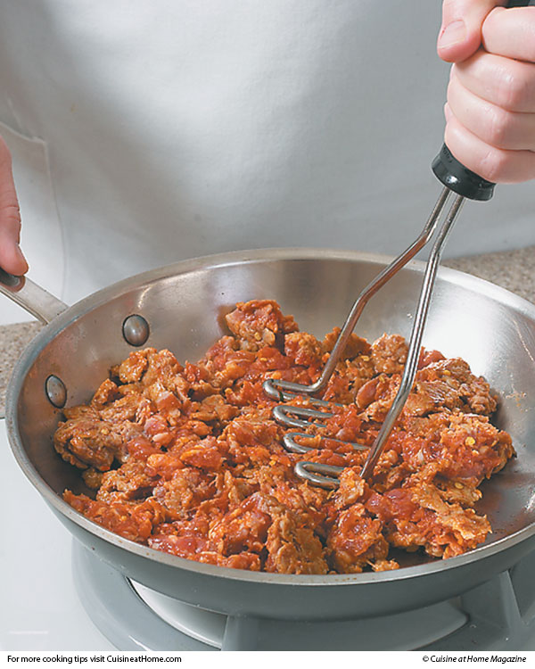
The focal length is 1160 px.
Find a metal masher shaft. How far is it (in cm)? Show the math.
Position in the image: (415, 334)
Endpoints: (366, 476), (457, 195)
Apparent span = sqrt((457 - 366)^2 + (476 - 195)^2) = 295 px
Physical span ≈ 13.0 cm
Depth = focal length * physical span / apparent span = 1160 * 13.0 / 295 = 51.1 cm
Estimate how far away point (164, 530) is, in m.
0.509
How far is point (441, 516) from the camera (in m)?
0.502
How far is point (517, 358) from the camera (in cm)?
59.5
